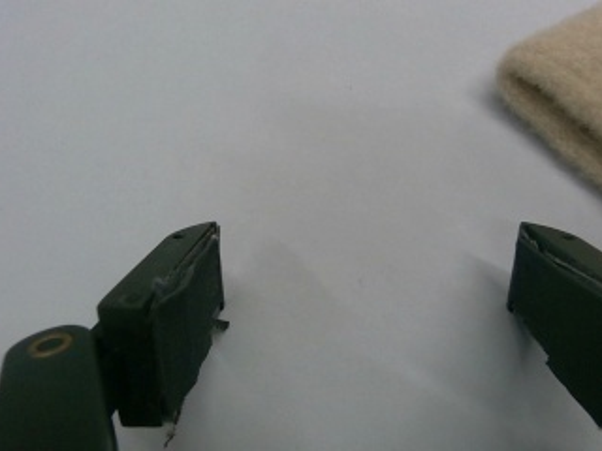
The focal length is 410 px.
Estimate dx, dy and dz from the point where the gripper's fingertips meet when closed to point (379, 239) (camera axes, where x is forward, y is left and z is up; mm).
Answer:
(6, -5, 2)

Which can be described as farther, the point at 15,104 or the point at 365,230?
the point at 15,104

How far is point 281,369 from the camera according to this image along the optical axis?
0.103 metres

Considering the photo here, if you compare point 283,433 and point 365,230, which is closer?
point 283,433

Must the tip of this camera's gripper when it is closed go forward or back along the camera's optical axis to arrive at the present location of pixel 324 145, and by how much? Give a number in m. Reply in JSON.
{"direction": "forward", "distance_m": 0.023}

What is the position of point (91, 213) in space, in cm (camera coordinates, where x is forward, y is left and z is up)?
(12.8, 6.3, 0.4)

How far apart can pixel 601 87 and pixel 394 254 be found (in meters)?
0.078

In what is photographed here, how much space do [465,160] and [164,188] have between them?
0.314 feet

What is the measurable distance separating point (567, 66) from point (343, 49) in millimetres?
77

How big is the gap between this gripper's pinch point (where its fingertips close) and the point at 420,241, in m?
0.018

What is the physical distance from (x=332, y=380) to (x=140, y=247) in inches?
2.59

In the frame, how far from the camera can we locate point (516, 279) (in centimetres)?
8.7

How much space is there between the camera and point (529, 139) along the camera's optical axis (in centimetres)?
13.1

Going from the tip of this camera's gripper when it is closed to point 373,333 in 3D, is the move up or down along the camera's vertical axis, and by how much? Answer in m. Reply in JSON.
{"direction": "down", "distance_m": 0.022}

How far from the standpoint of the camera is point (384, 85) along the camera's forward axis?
0.146 meters

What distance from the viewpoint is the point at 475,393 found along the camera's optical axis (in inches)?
3.81

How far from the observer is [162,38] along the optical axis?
16.4 cm

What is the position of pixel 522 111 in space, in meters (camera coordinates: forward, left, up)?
(0.128, -0.072, 0.037)

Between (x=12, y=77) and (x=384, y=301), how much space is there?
15.6cm

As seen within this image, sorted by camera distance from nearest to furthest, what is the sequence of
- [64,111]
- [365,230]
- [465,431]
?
[465,431] < [365,230] < [64,111]

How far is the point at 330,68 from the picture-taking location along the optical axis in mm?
151

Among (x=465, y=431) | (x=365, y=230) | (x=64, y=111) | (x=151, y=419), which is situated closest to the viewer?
(x=151, y=419)

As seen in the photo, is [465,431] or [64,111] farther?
[64,111]

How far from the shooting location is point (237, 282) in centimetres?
11.4

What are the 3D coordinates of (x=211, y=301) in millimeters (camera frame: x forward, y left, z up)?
(87, 18, -16)

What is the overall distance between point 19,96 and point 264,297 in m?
0.118

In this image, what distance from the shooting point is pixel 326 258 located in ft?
0.380
